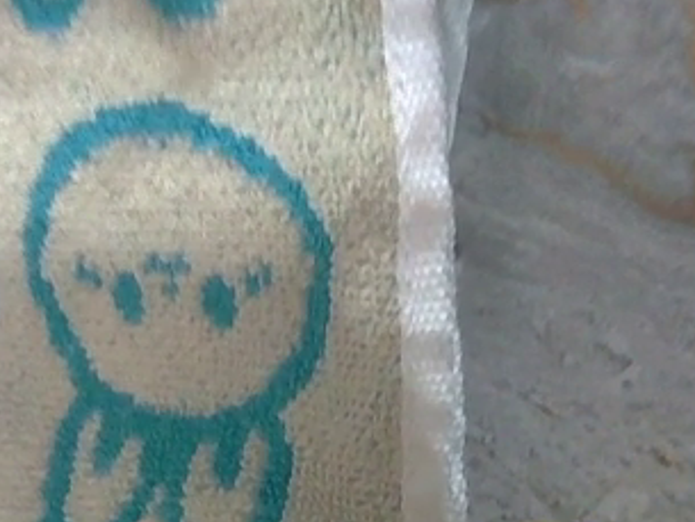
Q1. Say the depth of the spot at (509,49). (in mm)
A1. The distance from the camera to the spot at (509,49) is 120 mm.

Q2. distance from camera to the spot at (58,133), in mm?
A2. The distance between the lens and the spot at (58,133) is 122 mm.

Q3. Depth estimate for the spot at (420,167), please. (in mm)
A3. The photo places the spot at (420,167) at a depth of 103 mm.

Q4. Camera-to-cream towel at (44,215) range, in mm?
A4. The distance between the lens and the cream towel at (44,215) is 126 mm.

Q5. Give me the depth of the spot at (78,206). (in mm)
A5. The spot at (78,206) is at a depth of 123 mm.

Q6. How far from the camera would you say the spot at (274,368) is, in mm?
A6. The distance between the lens and the spot at (274,368) is 112 mm.

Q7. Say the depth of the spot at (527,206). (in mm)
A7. By my estimate, the spot at (527,206) is 120 mm from the camera.

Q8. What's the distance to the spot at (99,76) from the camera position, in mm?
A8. Seen from the camera, the spot at (99,76) lies at a depth of 116 mm.

